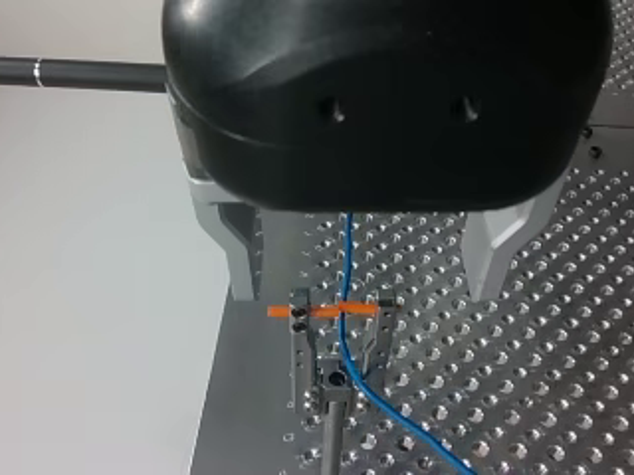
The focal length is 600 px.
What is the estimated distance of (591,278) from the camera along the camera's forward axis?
41.2 centimetres

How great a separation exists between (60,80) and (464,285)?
49.6cm

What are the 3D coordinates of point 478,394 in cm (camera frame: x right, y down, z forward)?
(9.3, 9.1, 34.3)

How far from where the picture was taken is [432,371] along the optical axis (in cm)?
35.4

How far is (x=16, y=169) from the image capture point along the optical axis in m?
1.469

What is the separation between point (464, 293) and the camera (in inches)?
15.68

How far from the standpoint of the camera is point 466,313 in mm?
386

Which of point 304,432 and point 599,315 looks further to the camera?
point 599,315

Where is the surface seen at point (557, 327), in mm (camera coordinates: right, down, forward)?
(152, 57, 380)

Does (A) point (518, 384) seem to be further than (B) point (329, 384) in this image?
Yes

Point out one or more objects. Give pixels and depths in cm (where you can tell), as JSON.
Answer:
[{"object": "clip", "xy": [337, 331]}, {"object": "post", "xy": [335, 440], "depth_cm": 23.3}]

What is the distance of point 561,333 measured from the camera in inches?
14.91

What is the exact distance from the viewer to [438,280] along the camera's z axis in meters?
0.407

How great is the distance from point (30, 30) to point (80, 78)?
1.383 metres

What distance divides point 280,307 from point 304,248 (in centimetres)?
24.7

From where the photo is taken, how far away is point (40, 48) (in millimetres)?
1861

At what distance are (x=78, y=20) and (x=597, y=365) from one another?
5.942 feet

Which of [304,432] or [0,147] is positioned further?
[0,147]
